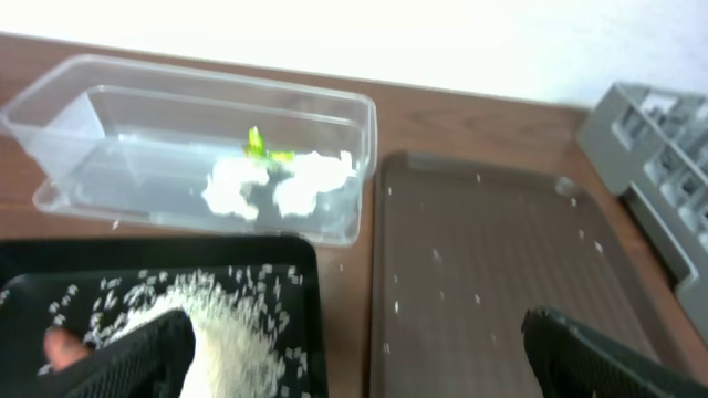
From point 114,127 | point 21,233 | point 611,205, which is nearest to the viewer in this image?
point 21,233

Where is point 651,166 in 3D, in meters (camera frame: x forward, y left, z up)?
(0.458, -0.380, 0.043)

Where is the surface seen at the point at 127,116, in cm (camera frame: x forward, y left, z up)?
(41.7, 26.7, 9.7)

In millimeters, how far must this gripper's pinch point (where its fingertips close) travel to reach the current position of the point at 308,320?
235

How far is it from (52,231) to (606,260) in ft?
1.956

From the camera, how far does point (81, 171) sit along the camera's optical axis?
32.2 cm

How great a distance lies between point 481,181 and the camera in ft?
1.595

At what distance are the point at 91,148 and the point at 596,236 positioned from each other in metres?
0.552

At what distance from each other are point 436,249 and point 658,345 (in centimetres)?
23.4

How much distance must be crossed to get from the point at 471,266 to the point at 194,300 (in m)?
0.276

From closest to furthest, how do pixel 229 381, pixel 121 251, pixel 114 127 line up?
pixel 229 381 → pixel 121 251 → pixel 114 127

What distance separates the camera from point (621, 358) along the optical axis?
0.067m

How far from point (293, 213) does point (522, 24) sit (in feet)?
1.602

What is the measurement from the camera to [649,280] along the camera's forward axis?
413 mm

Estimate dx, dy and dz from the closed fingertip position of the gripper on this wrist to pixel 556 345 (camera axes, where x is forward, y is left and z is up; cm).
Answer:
(-1.4, -4.7, 0.0)

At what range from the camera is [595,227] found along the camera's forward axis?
1.503ft

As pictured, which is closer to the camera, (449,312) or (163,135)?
(449,312)

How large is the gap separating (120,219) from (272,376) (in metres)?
0.222

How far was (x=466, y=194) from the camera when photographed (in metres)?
0.465

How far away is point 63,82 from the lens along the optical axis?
0.350 meters

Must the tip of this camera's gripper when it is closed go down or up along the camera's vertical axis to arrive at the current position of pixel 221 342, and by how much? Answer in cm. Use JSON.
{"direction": "down", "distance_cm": 8.3}

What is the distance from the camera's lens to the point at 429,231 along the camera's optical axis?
410 millimetres

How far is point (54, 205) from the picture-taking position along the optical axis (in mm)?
358

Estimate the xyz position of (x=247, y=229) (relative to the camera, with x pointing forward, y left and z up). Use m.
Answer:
(0.372, 0.113, -0.031)

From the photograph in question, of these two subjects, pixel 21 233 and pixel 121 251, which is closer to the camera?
pixel 121 251

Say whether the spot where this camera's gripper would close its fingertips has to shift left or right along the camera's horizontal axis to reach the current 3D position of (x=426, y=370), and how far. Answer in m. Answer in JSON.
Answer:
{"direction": "right", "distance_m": 0.060}

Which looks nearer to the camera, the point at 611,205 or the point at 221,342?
the point at 221,342
